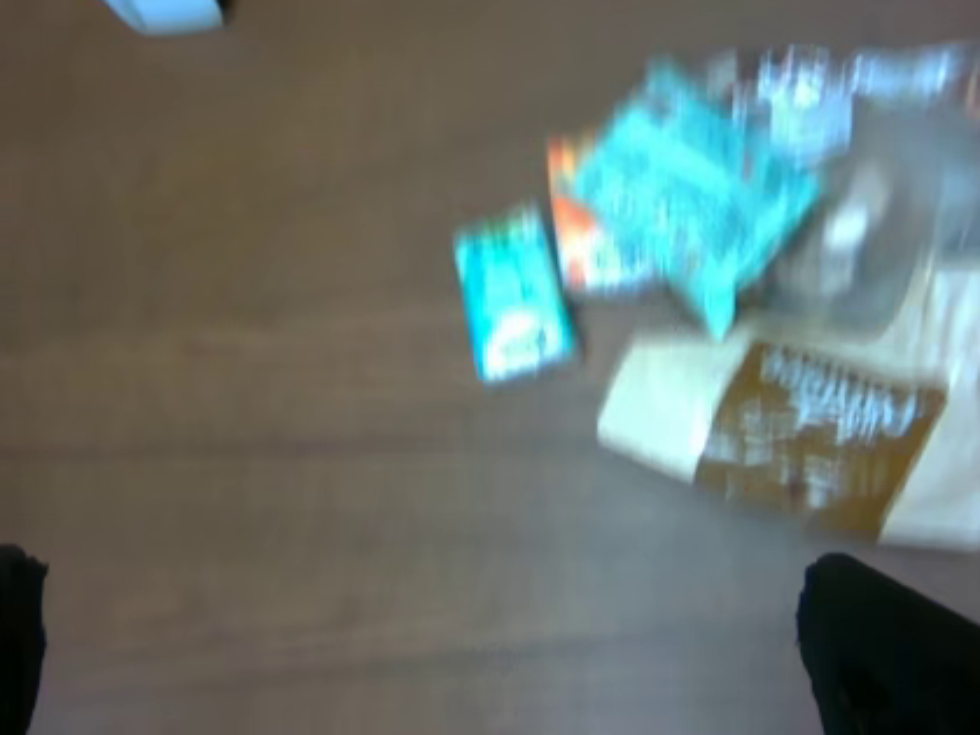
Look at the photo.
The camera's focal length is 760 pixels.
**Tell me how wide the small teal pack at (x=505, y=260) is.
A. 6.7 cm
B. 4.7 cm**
B. 4.7 cm

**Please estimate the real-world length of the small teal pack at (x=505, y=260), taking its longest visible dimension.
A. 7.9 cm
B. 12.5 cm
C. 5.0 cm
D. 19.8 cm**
A. 7.9 cm

